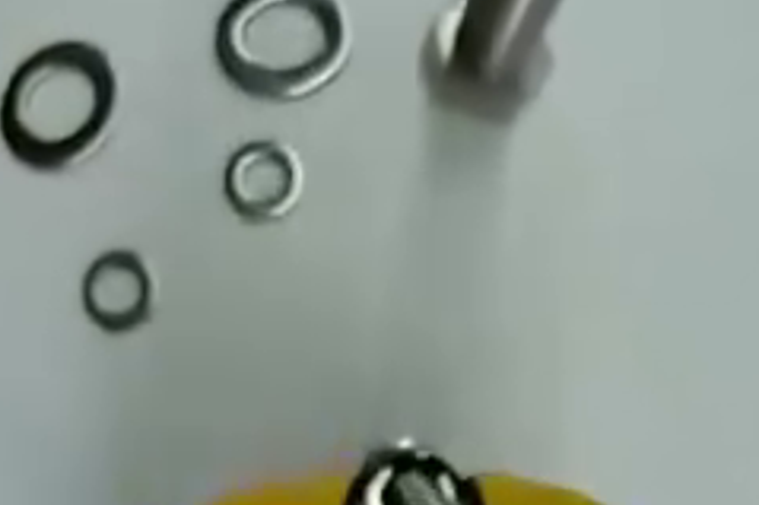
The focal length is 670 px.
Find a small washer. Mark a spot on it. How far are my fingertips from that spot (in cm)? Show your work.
Where the fingertips would meet: pixel (410, 490), depth ~ 12.5 cm
Small washer: pixel (255, 157), depth ~ 15.9 cm
Forward = object depth - fingertip depth = 15.9 - 12.5 = 3.4 cm
Right of the fingertips ~ -3.6 cm
Down from the fingertips ~ -6.8 cm
Total distance = sqrt(forward**2 + right**2 + down**2) = sqrt(3.4**2 + (-3.6)**2 + (-6.8)**2) = 8.4 cm
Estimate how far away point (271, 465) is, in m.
0.138
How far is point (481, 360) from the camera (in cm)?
14.8
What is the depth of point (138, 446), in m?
0.137
